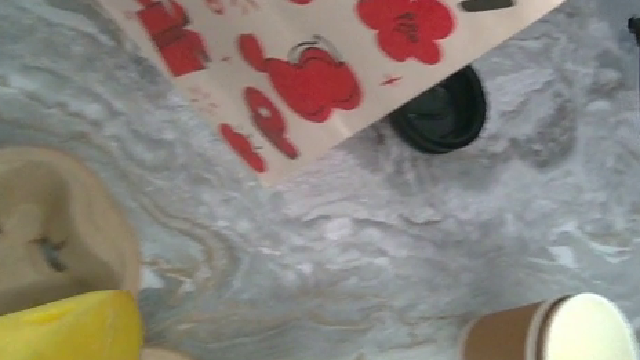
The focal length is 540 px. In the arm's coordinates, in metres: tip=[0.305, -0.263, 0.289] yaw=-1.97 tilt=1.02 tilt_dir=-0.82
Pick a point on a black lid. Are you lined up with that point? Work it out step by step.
Black lid: pixel (443, 119)
Going straight down, the gripper lands at: (154, 349)
Offset right in the picture ≈ 0.200 m
Offset up in the picture ≈ 0.183 m
Picture right, in the arm's axes = (cos(yaw), sin(yaw)) = (cos(-1.97), sin(-1.97)) = (-0.389, -0.921)
Picture up, in the arm's axes = (-sin(yaw), cos(yaw)) = (0.921, -0.389)
Move = offset right × picture right + offset up × picture up = 0.200 × (-0.389, -0.921) + 0.183 × (0.921, -0.389) = (0.091, -0.255) m
Goal = tip + move = (0.305, -0.263) + (0.091, -0.255) = (0.396, -0.518) m
Distance to move = √(0.091² + (-0.255)²) = 0.271 m
Lined up (within 0.02 m)? 0.271 ≥ 0.02, so no
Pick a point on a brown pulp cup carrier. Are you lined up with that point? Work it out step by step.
Brown pulp cup carrier: pixel (42, 236)
Going straight down, the gripper lands at: (154, 349)
Offset right in the picture ≈ -0.058 m
Offset up in the picture ≈ 0.053 m
Picture right, in the arm's axes = (cos(yaw), sin(yaw)) = (cos(-1.97), sin(-1.97)) = (-0.389, -0.921)
Picture up, in the arm's axes = (-sin(yaw), cos(yaw)) = (0.921, -0.389)
Move = offset right × picture right + offset up × picture up = -0.058 × (-0.389, -0.921) + 0.053 × (0.921, -0.389) = (0.071, 0.033) m
Goal = tip + move = (0.305, -0.263) + (0.071, 0.033) = (0.376, -0.230) m
Distance to move = √(0.071² + 0.033²) = 0.078 m
Lined up (within 0.02 m)? 0.078 ≥ 0.02, so no
